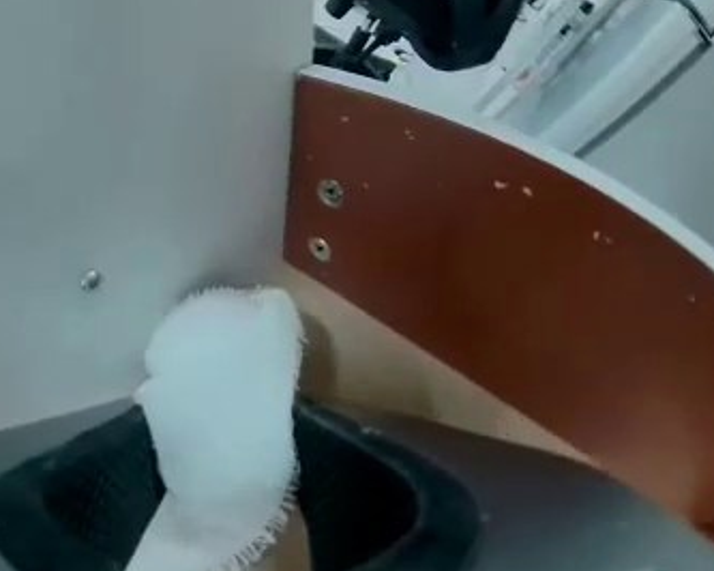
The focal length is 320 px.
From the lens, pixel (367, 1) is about 551 millimeters away.
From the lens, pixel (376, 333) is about 157 millimeters away.
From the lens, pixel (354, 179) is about 118 millimeters away.
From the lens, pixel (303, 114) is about 108 millimeters away.
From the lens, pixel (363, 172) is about 114 millimeters away.
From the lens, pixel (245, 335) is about 96 millimeters away.
